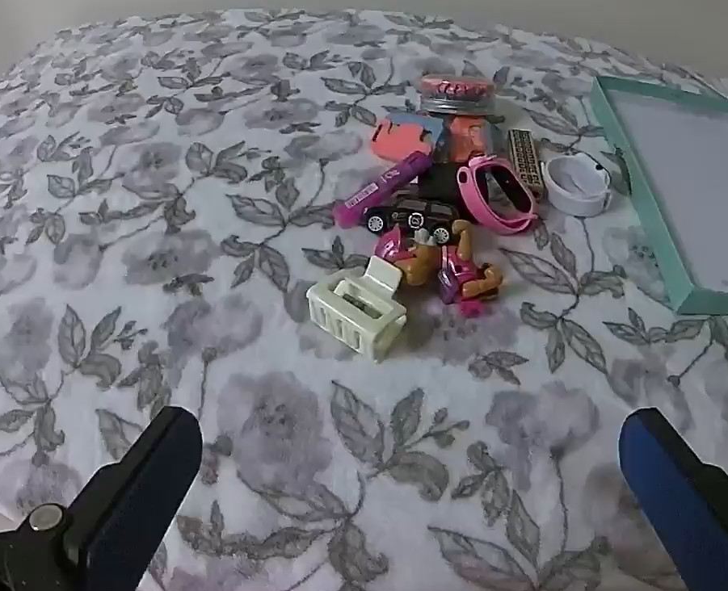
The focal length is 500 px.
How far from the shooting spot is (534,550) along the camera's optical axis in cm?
21.4

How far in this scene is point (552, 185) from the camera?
35.4 centimetres

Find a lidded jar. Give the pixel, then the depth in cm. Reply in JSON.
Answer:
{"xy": [456, 107], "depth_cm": 39.7}

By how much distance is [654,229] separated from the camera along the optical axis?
32.3 cm

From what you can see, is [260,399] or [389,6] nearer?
[260,399]

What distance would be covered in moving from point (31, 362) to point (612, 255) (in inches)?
16.64

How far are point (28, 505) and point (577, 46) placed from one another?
731mm

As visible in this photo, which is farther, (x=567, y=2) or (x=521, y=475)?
(x=567, y=2)

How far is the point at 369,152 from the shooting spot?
0.409m

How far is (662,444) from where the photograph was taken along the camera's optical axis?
3.37 inches

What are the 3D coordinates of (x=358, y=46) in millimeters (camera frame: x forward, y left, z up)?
(540, 11, 296)

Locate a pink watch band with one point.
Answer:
(497, 194)

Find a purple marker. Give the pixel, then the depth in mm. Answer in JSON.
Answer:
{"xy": [382, 188], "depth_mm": 347}

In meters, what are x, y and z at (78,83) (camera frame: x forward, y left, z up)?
(0.536, 0.385, 0.271)

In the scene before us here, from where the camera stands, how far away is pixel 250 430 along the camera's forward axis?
0.860 feet

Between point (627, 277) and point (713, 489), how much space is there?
28.3 centimetres

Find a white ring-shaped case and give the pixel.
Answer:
[578,186]

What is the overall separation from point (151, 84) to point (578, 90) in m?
0.487

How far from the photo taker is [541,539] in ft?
0.714

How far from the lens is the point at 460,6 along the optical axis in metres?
0.588

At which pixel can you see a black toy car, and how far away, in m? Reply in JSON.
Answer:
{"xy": [410, 216], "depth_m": 0.318}
